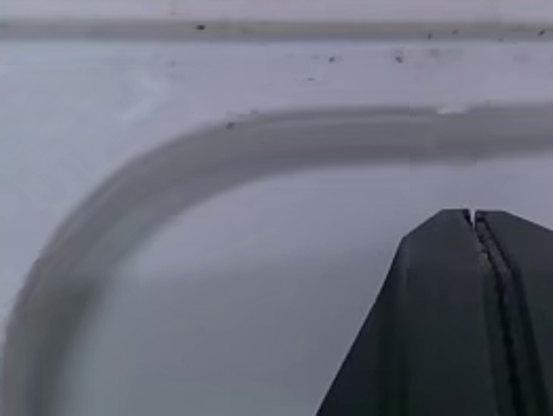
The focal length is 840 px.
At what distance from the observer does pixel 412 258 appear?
0.264ft

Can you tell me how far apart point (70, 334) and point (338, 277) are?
0.100 ft

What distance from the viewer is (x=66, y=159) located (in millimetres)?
95

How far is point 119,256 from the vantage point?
0.10 m

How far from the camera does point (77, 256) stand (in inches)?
3.72

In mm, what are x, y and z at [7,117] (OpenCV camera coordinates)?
(-29, -10, 96)

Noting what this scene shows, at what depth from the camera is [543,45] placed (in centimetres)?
11.0

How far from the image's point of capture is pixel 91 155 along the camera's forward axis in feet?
0.31

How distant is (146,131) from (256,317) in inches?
0.97

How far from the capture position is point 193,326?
96 millimetres

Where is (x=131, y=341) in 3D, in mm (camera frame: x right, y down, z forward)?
(-15, 14, 94)

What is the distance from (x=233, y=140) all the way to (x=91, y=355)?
0.03 m

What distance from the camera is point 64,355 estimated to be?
0.303ft

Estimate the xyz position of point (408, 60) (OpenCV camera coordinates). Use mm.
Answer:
(17, -19, 106)

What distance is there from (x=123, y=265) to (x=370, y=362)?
36mm

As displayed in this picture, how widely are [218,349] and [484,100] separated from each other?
0.05 meters

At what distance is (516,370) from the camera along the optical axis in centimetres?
6.5
